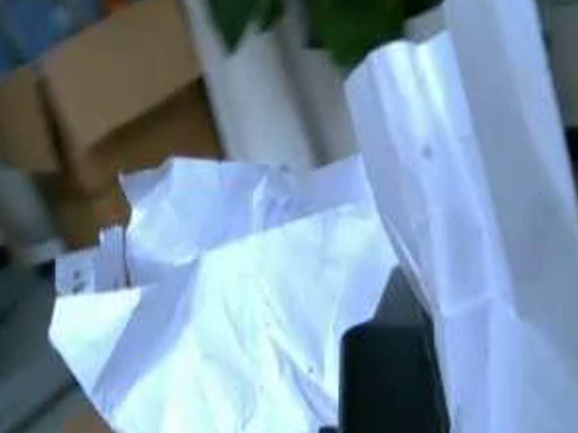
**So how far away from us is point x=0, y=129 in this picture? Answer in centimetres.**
roughly 167.5 cm

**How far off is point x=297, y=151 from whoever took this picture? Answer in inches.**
roughly 58.3 in

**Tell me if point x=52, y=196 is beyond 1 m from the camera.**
yes

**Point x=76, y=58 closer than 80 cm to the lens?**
no

